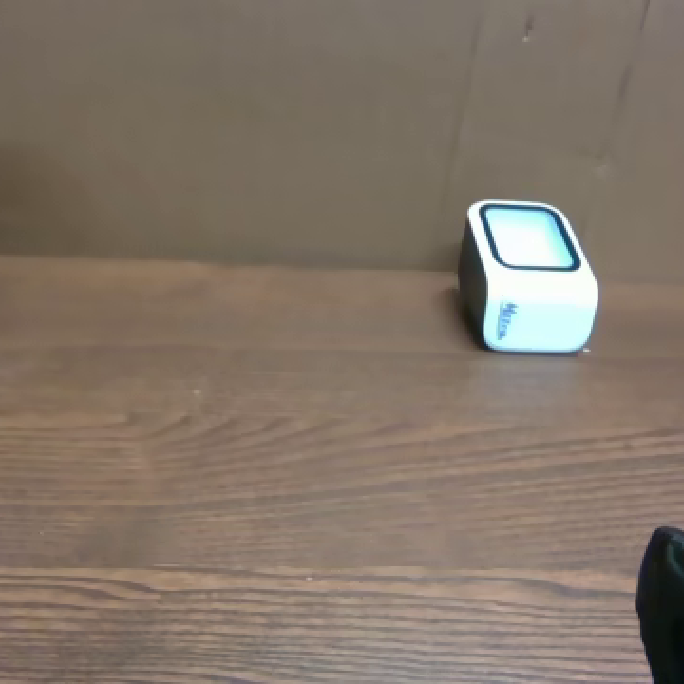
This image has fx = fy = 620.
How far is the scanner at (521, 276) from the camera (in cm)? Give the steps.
True size ≈ 11.1 cm
Edge pixels: (458, 275), (595, 279)
Size in the image = √((595 − 458)² + (279 − 275)²) = 137 px
Distance from the camera = focal length × true size ÷ size in the image = 620 × 11.1 ÷ 137 = 50.2 cm
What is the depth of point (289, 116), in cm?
56.6
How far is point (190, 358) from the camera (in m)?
0.457
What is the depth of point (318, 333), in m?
0.501
